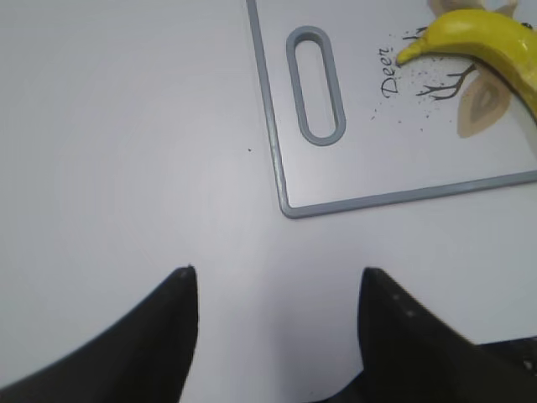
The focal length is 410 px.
How far does the banana at (x=491, y=37) sit from the gripper fingertips? Give it in centimetres.
31.4
